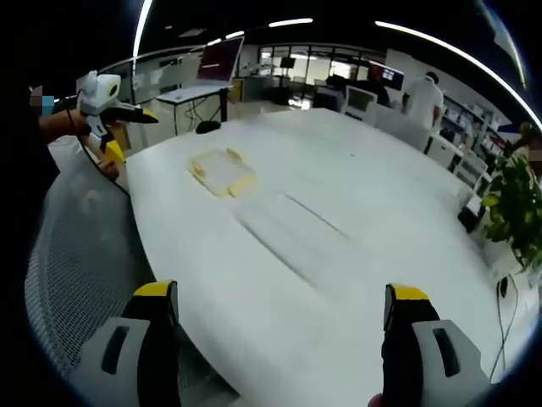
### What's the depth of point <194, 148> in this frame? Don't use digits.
Nineteen inches

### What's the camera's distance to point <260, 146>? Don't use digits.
Twenty inches

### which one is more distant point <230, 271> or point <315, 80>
Point <315, 80>

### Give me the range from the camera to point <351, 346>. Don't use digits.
Six inches

